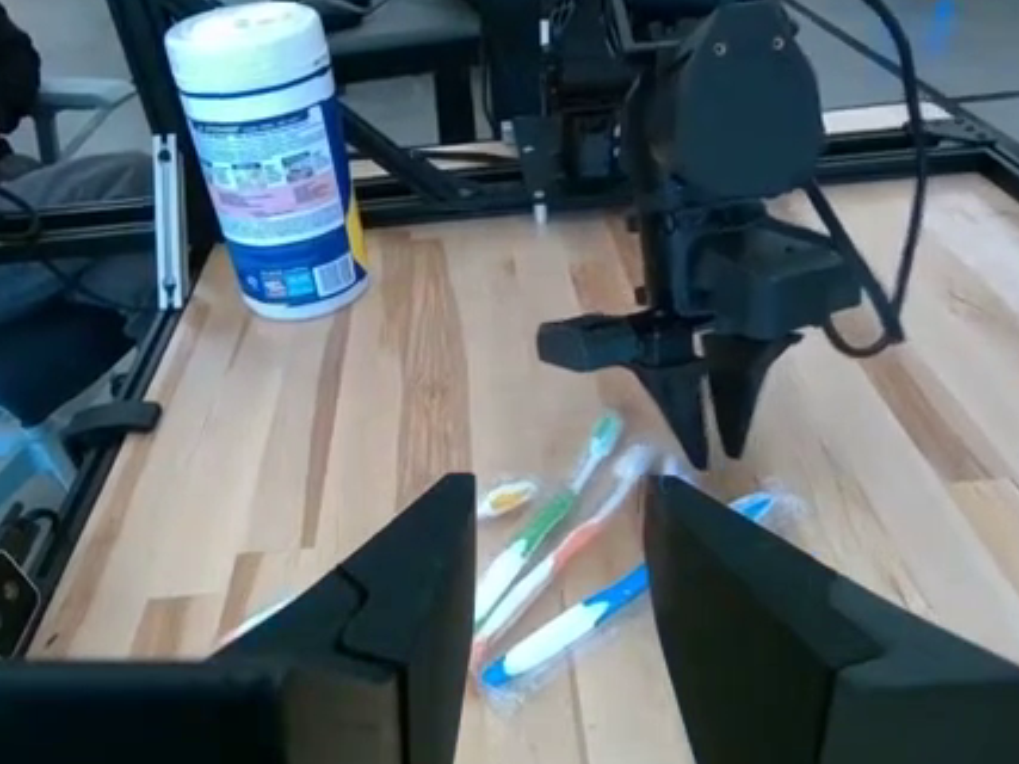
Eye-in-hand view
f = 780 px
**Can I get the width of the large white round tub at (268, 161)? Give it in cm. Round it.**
About 10 centimetres.

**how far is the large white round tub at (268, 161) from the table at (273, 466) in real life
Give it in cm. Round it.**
About 21 centimetres.

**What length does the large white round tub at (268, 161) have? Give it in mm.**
About 225 millimetres.

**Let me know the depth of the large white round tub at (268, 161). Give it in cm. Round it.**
About 53 centimetres.

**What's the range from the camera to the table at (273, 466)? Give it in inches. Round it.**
About 19 inches.

